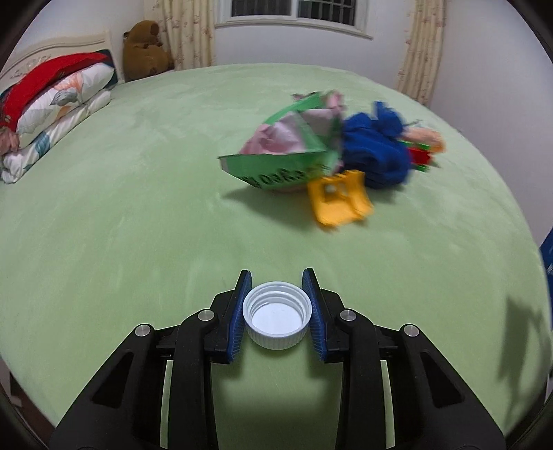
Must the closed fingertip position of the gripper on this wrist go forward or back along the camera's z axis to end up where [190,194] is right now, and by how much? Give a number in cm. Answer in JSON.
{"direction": "forward", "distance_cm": 5.0}

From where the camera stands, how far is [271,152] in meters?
0.138

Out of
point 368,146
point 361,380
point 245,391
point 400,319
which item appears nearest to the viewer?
point 361,380

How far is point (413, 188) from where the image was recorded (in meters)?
0.196

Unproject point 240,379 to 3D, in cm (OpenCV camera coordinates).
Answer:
(-1.8, 7.5, 8.4)

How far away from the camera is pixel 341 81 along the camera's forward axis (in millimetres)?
672

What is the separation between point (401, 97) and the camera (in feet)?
2.040

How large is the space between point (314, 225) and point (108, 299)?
0.526 feet

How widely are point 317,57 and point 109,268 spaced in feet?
7.067

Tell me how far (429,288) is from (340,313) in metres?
0.090

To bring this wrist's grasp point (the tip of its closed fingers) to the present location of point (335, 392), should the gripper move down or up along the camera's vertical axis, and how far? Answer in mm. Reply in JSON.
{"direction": "down", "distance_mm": 44}

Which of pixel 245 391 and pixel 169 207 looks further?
pixel 169 207

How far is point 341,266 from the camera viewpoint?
0.131 meters

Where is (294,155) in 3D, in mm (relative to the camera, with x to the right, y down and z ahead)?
(11, -44, 129)

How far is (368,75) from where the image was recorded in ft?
5.111

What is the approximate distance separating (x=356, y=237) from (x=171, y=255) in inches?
5.23

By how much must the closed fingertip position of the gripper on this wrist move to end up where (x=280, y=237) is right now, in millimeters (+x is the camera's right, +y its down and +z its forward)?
(2, -27, 18)

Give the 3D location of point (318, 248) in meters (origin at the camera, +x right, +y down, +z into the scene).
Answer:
(0.028, 0.015, 0.142)

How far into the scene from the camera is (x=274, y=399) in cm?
7.6

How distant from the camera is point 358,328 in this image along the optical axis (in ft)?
0.222

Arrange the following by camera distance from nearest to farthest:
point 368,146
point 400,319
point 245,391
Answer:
point 245,391 → point 400,319 → point 368,146

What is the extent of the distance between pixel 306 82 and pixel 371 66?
5.314 ft

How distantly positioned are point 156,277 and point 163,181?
0.378 ft

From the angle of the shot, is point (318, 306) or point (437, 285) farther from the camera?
point (437, 285)

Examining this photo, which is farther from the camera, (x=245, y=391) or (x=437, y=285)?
(x=437, y=285)

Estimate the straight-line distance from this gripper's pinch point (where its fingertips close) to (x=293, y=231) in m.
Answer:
0.039

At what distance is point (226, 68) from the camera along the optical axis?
3.051 feet
